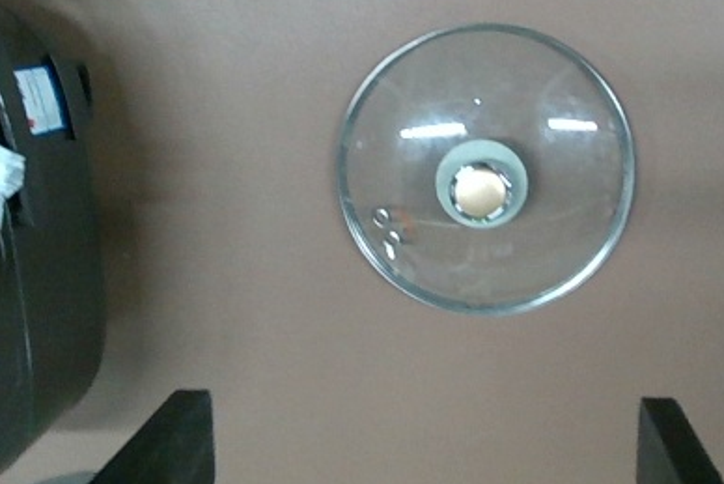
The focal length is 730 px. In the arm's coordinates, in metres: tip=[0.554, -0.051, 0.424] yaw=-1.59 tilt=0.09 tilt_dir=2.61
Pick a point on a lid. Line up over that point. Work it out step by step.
Lid: at (482, 191)
Going straight down, the gripper lands at: (480, 163)
Offset right in the picture ≈ 0.001 m
Offset up in the picture ≈ -0.018 m
Picture right, in the arm's axes = (cos(yaw), sin(yaw)) = (cos(-1.59), sin(-1.59)) = (-0.019, -1.000)
Picture up, in the arm's axes = (-sin(yaw), cos(yaw)) = (1.000, -0.019)
Move = offset right * picture right + offset up * picture up = 0.001 * (-0.019, -1.000) + (-0.018) * (1.000, -0.019) = (-0.018, -0.001) m
New position = tip + move = (0.554, -0.051) + (-0.018, -0.001) = (0.536, -0.052) m
Distance to move = sqrt((-0.018)^2 + (-0.001)^2) = 0.018 m
Lined up already (within 0.02 m)? 0.018 < 0.02, so yes
